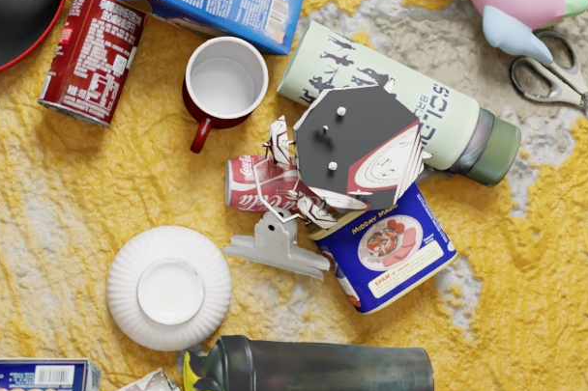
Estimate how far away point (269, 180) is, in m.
0.805
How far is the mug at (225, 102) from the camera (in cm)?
81.3
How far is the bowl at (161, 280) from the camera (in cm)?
80.8
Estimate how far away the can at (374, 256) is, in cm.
84.3
